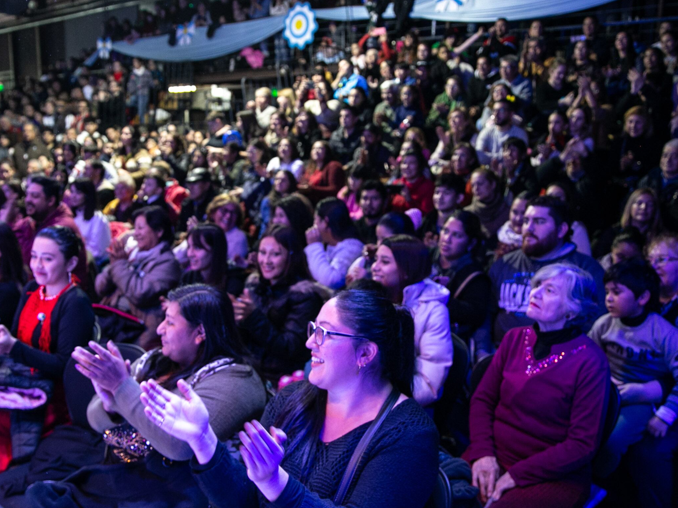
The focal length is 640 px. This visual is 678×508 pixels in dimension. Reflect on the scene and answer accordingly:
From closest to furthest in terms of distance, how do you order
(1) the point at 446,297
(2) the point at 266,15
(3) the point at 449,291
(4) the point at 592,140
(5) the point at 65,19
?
(1) the point at 446,297, (3) the point at 449,291, (4) the point at 592,140, (2) the point at 266,15, (5) the point at 65,19

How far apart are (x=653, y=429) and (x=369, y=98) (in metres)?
5.37

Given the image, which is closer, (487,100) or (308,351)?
(308,351)

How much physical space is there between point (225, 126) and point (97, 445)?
7.09 m

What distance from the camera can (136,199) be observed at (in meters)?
5.90

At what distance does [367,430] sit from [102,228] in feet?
12.2

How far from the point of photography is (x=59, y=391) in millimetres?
2447

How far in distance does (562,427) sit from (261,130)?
22.0 feet

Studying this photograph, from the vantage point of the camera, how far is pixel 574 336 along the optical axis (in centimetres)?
220

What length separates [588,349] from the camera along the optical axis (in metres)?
2.13

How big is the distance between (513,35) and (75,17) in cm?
1245

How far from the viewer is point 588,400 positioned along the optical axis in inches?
81.3

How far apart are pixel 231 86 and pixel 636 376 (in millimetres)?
10339

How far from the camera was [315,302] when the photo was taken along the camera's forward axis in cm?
280

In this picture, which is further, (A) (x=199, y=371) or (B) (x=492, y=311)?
(B) (x=492, y=311)

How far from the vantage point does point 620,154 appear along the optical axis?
5047mm

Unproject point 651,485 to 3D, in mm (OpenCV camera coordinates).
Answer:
(1151, 861, 2466)

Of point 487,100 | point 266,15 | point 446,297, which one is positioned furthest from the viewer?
point 266,15

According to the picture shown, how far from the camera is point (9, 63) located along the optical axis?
17376mm

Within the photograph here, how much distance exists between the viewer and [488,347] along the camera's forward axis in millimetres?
3151

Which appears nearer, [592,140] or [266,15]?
[592,140]

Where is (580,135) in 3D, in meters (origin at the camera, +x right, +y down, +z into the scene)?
(1.82, -0.90, 5.02)

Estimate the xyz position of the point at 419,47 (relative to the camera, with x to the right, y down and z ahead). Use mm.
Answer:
(874, -2265, 7116)
